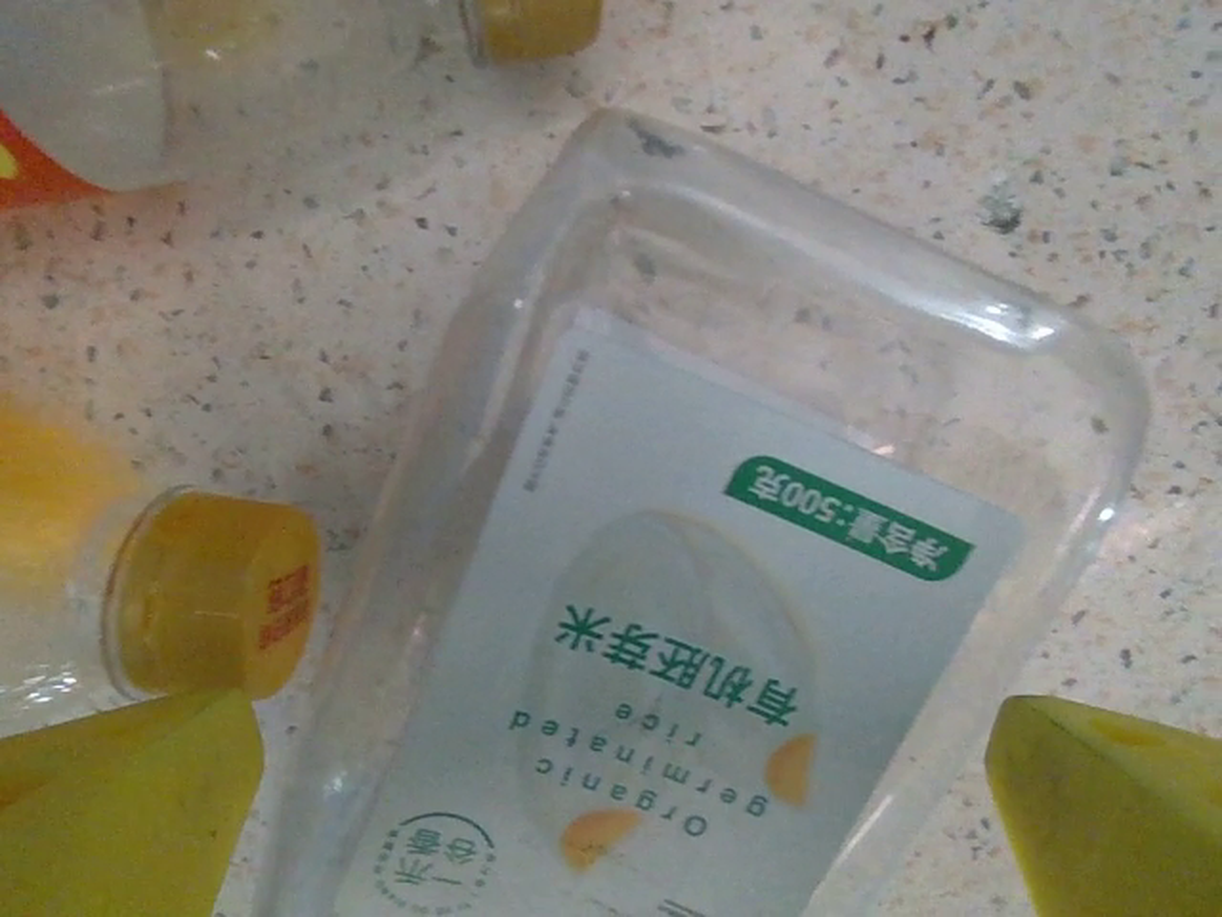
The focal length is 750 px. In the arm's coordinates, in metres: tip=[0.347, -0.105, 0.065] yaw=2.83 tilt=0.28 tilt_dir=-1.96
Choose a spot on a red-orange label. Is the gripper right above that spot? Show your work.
Red-orange label: pixel (31, 176)
Where the gripper would land: (620, 727)
Error right in the picture ≈ -0.076 m
Error up in the picture ≈ 0.068 m
Picture right, in the arm's axes = (cos(yaw), sin(yaw)) = (cos(2.83), sin(2.83)) = (-0.952, 0.307)
Picture up, in the arm's axes = (-sin(yaw), cos(yaw)) = (-0.307, -0.952)
Move = error right * picture right + error up * picture up = -0.076 * (-0.952, 0.307) + 0.068 * (-0.307, -0.952) = (0.051, -0.088) m
Goal = tip + move = (0.347, -0.105) + (0.051, -0.088) = (0.398, -0.193) m
Length of the move = sqrt(0.051^2 + (-0.088)^2) = 0.102 m
Lined up (within 0.02 m)? 0.102 >= 0.02, so no
